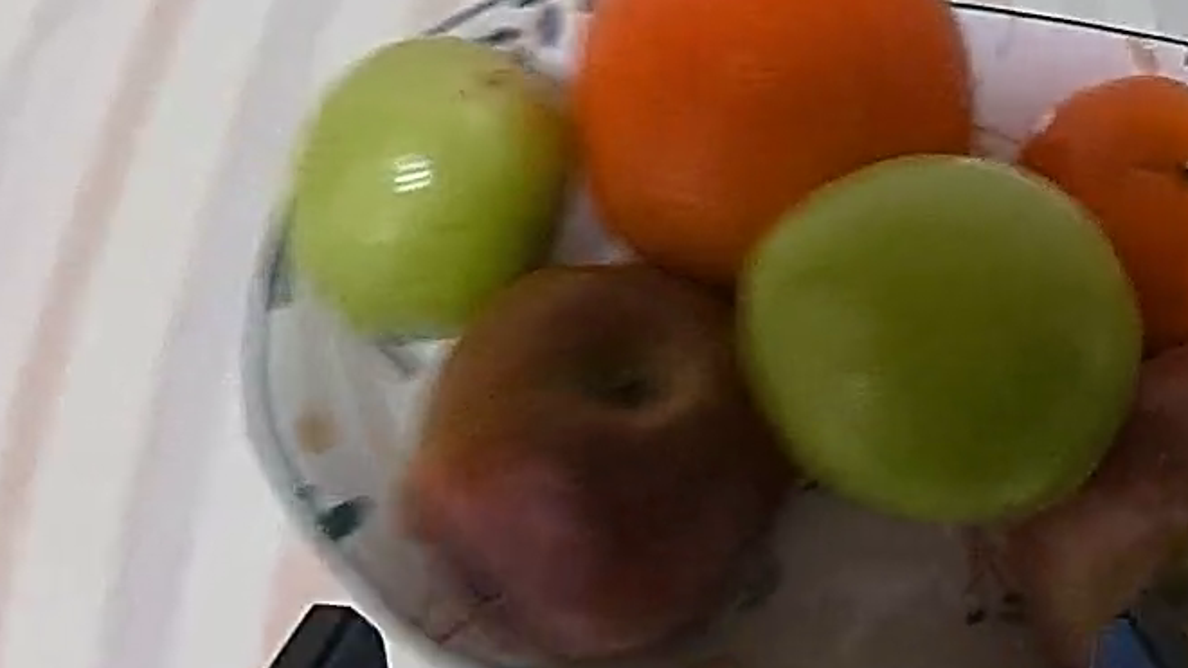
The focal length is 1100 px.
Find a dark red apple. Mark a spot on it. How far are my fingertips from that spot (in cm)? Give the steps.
Where the fingertips would meet: pixel (727, 604), depth ≈ 13.1 cm
Dark red apple: pixel (600, 474), depth ≈ 15.7 cm
Ahead = object depth - fingertip depth = 15.7 - 13.1 = 2.6 cm
Right of the fingertips ≈ -1.8 cm
Down from the fingertips ≈ -1.2 cm
Straight-line distance = √(ahead² + right² + down²) = √(2.6² + (-1.8)² + (-1.2)²) = 3.4 cm
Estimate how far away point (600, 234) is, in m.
0.193
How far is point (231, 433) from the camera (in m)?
0.224
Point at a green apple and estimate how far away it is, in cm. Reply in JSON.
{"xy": [940, 343], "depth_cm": 14.0}
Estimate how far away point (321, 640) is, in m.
0.101
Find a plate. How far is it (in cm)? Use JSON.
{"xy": [861, 611], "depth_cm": 20.7}
